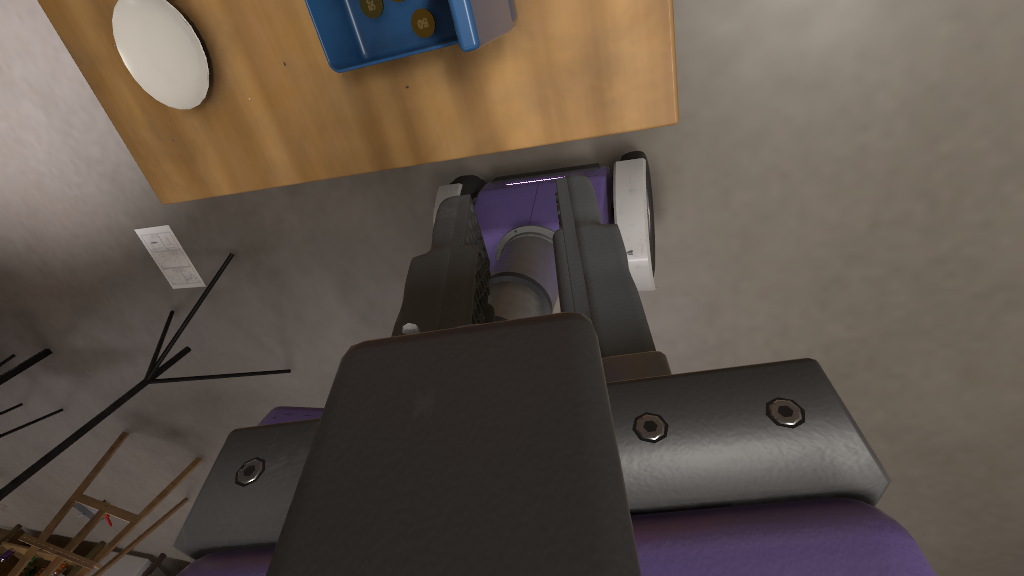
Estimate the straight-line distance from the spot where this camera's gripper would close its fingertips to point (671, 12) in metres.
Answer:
0.348

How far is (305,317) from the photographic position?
206.0 centimetres

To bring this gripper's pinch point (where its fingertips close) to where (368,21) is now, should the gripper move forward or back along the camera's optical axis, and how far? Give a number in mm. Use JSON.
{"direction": "forward", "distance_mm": 312}

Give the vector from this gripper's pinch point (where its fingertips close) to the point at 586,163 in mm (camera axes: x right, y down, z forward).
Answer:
(211, -335, 1226)

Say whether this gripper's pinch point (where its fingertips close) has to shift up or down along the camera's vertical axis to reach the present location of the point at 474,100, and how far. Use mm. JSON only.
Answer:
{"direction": "up", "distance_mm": 167}

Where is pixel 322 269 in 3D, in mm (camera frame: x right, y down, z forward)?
(-740, -72, 1884)

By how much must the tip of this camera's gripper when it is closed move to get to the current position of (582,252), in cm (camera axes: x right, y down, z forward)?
(1.4, 1.3, -4.2)

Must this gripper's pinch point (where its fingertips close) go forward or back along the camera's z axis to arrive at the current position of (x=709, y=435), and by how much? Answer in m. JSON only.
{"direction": "back", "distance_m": 0.092}

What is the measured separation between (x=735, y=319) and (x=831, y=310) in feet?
0.847

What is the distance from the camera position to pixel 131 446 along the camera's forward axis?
3.216m

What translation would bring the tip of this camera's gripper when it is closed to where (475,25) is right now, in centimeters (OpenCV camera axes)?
(-2.0, -10.5, 7.6)

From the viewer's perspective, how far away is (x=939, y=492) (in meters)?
1.658

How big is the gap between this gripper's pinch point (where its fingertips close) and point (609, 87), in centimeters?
34.3

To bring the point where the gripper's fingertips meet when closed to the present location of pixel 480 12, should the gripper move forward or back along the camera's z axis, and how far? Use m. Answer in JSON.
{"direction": "forward", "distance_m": 0.092}

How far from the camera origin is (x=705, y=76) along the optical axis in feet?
3.898

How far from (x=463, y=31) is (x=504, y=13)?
12.8 centimetres

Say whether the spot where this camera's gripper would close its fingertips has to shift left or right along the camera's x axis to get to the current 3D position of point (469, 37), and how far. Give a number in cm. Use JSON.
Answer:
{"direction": "left", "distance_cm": 2.3}

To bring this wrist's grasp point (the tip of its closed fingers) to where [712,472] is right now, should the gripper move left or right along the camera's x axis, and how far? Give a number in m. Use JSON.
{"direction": "right", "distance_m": 0.022}

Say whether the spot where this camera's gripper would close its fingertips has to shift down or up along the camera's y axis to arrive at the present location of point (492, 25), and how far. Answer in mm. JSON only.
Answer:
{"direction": "up", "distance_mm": 131}

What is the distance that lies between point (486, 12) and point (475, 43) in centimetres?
4.6
